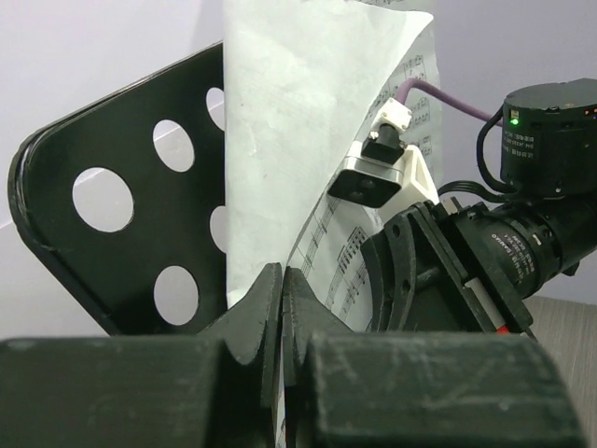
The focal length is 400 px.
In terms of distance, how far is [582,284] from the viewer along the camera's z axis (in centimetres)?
82.5

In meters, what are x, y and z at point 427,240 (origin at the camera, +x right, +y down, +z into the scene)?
(0.071, 0.009, 0.222)

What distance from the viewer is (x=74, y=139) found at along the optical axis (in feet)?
0.42

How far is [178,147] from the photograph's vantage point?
17.3cm

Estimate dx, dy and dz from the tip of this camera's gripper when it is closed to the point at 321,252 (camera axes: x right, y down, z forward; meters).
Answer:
(0.022, 0.000, 0.118)

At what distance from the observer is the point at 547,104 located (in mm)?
233

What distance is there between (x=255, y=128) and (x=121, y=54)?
2.208 feet

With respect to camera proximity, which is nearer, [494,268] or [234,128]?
[234,128]

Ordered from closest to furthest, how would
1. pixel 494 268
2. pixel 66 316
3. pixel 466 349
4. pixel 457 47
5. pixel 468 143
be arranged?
pixel 466 349, pixel 494 268, pixel 66 316, pixel 457 47, pixel 468 143

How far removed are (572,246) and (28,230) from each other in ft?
0.94

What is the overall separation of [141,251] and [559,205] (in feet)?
0.82

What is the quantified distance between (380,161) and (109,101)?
0.16 meters

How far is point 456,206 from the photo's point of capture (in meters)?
0.23

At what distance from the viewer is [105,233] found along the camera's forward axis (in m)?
0.13

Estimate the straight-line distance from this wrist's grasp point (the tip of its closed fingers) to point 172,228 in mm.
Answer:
47

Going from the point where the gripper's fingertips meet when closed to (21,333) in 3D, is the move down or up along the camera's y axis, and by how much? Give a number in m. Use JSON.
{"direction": "down", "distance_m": 0.138}

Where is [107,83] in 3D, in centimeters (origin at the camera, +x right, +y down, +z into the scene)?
(-32.8, -24.1, 68.0)

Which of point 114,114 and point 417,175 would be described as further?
point 417,175

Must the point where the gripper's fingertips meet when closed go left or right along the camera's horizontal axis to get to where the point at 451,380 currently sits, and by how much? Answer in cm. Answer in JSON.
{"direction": "right", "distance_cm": 1.9}

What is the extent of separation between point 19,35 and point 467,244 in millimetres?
667

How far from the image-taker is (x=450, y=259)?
22.0 cm

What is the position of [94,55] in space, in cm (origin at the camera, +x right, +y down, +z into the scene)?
(-34.0, -28.1, 65.9)

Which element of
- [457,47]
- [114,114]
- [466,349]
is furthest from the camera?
[457,47]

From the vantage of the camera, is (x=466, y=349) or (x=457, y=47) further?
(x=457, y=47)

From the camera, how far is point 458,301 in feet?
0.71

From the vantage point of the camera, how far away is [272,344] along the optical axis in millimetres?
80

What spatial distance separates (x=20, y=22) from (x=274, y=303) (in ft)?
2.25
